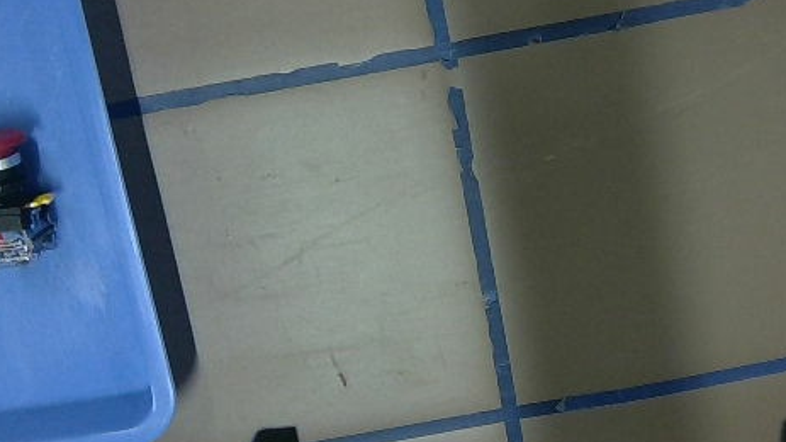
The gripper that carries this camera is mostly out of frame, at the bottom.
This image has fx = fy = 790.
> What is the depth value of the blue tray @ (48,368)? Tell me briefly.
Roughly 49.2 centimetres from the viewpoint.
> The blue tray @ (48,368) sideways from the fingers: how far? Answer in a sentence.
I'd say 28.0 centimetres to the left.
